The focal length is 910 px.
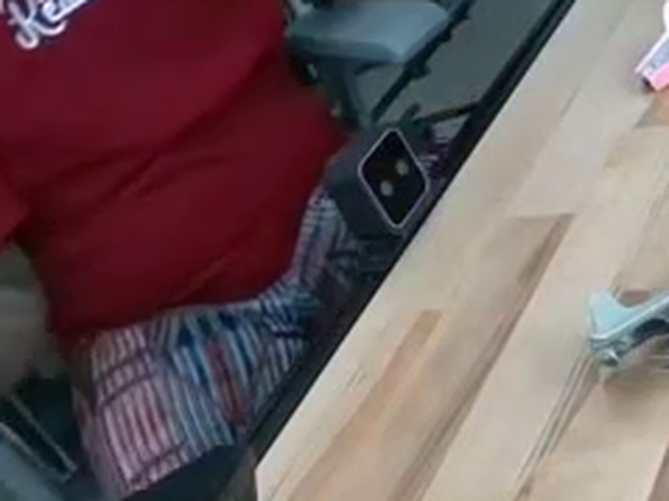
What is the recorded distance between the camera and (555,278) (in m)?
0.406

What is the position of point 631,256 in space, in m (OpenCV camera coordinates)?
(0.132, 0.002, 0.392)

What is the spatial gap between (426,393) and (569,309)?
0.236 feet

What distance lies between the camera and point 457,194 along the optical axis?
50.6cm

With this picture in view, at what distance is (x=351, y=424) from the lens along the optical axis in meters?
0.398

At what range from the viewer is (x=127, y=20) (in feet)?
2.174

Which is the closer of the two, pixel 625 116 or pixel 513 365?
pixel 513 365

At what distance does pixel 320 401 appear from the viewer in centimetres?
42.1

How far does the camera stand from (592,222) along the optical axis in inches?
16.80

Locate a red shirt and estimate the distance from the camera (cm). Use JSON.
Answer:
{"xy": [65, 68], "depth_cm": 64.7}

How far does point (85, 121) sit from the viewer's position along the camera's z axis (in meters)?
0.659

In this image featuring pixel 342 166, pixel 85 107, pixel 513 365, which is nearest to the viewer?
pixel 513 365

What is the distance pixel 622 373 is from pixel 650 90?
21.1 centimetres

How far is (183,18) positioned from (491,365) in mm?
408

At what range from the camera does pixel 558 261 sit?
416 mm

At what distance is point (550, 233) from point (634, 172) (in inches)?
2.10

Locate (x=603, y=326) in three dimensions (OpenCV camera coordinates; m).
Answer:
(0.104, 0.029, 0.340)

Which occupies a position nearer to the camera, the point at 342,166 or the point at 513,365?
the point at 513,365
